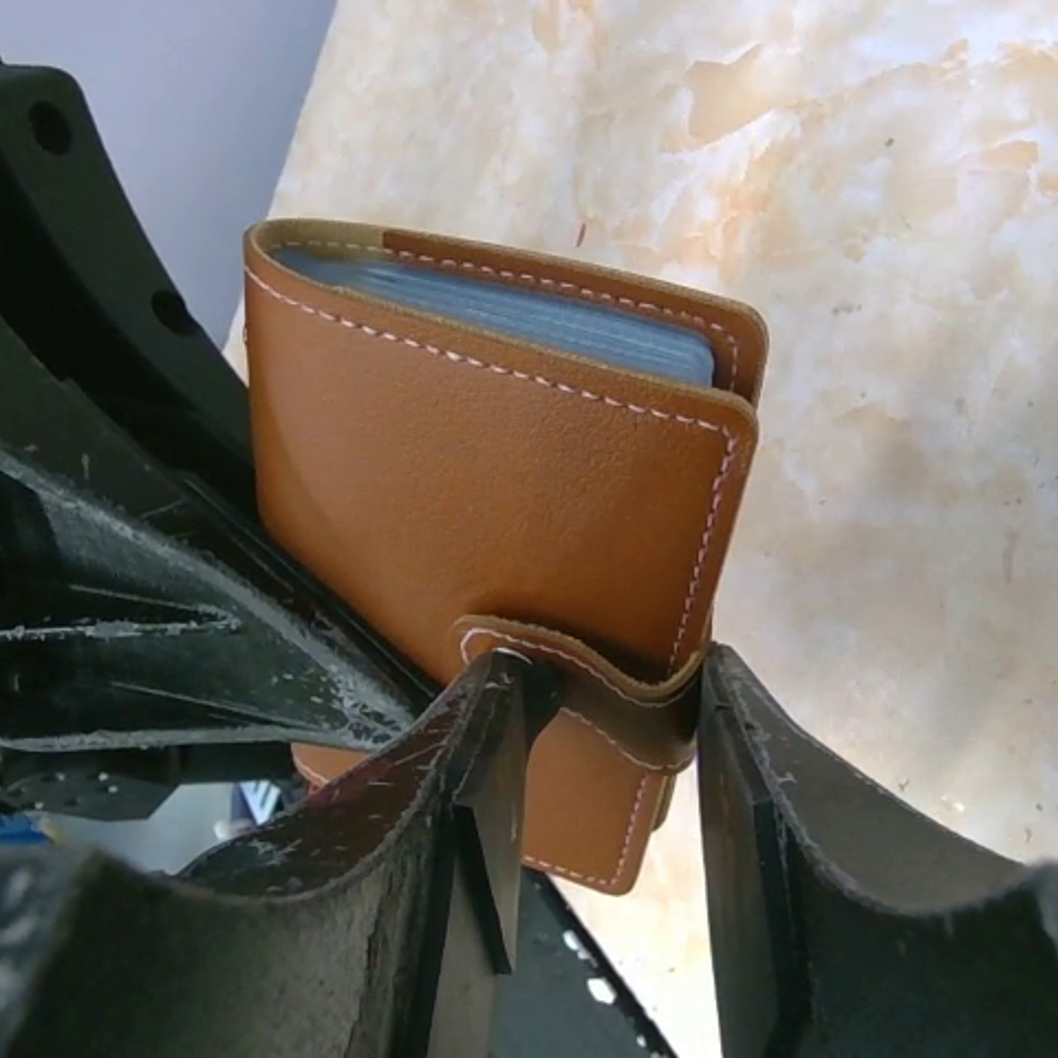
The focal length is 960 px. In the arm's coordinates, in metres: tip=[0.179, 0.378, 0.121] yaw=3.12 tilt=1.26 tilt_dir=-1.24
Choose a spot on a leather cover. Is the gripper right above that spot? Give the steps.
Leather cover: pixel (499, 479)
Where the gripper would land: (944, 700)
Gap right in the image ≈ 0.008 m, after correcting for the viewing angle (in raw pixels, the point is left of the landing spot)
Gap up in the image ≈ 0.023 m
Image right, in the arm's axes = (cos(yaw), sin(yaw)) = (cos(3.12), sin(3.12)) = (-1.000, 0.022)
Image up, in the arm's axes = (-sin(yaw), cos(yaw)) = (-0.022, -1.000)
Move = gap right · image right + gap up · image up = 0.008 · (-1.000, 0.022) + 0.023 · (-0.022, -1.000) = (-0.009, -0.023) m
New position = tip + move = (0.179, 0.378) + (-0.009, -0.023) = (0.170, 0.355) m
Distance to move = √((-0.009)² + (-0.023)²) = 0.025 m
Lined up (within 0.02 m)? 0.025 ≥ 0.02, so no
